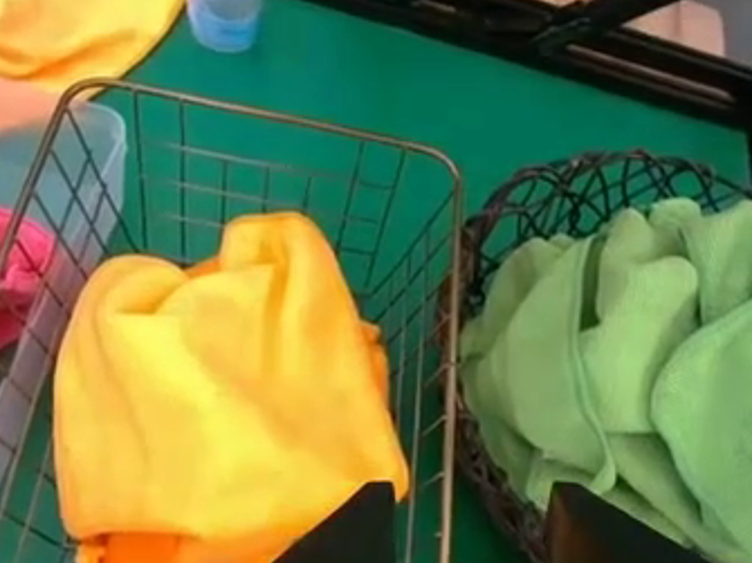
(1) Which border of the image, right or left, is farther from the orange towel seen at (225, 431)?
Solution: right
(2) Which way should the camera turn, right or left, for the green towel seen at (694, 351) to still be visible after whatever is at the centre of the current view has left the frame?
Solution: right
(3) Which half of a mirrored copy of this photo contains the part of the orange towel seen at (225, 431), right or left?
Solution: right
